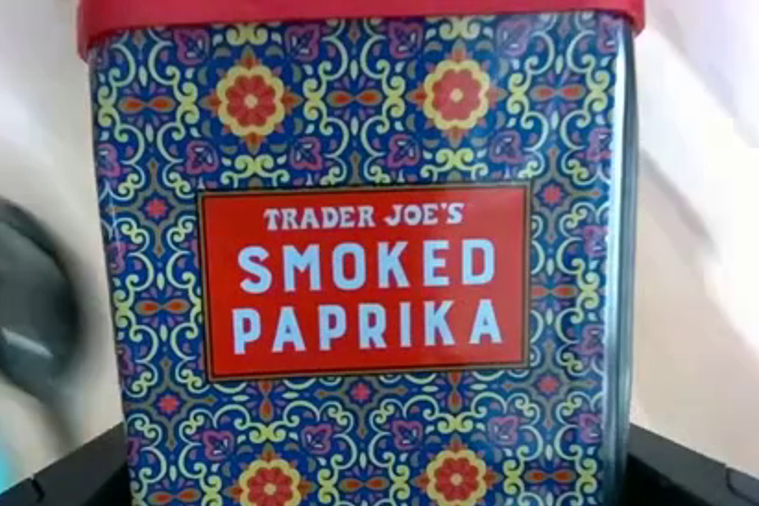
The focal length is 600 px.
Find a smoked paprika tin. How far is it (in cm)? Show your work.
Location: (366, 154)
Opposite edges: (117, 331), (626, 331)
Span in pixels = 626 - 117 = 509 px
Physical span ~ 5.7 cm
Distance = focal length * physical span / span in pixels = 600 * 5.7 / 509 = 6.7 cm
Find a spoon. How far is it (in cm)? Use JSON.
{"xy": [17, 276], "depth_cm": 19.3}
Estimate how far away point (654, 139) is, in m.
0.22
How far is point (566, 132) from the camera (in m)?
0.06
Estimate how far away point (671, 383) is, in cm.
20.6
